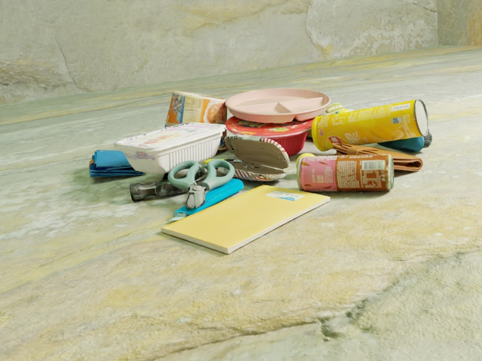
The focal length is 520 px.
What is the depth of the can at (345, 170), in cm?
81.0
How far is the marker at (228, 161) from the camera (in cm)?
102.6
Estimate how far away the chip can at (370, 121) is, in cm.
97.2
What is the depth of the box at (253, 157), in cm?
92.7
